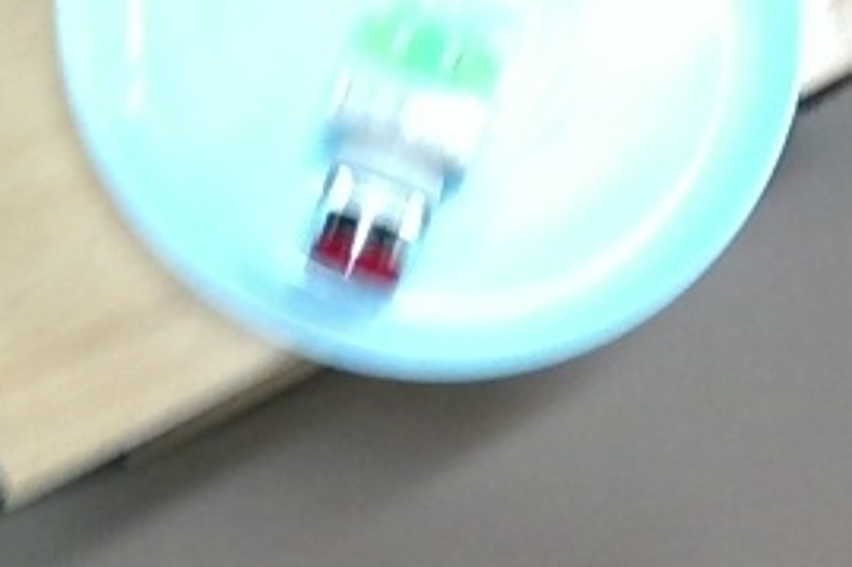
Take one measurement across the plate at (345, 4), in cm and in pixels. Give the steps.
Real size ≈ 18.6 cm
Edges: (58, 4), (799, 4)
Size in pixels = 799 - 58 = 741 px
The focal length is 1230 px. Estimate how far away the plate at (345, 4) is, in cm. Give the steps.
Depth = focal length * real size / size in pixels = 1230 * 18.6 / 741 = 30.9 cm
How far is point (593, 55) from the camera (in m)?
0.332
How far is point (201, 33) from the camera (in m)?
0.312
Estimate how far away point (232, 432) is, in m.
0.470
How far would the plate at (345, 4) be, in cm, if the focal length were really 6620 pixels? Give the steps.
Depth = focal length * real size / size in pixels = 6620 * 18.6 / 741 = 166.2 cm
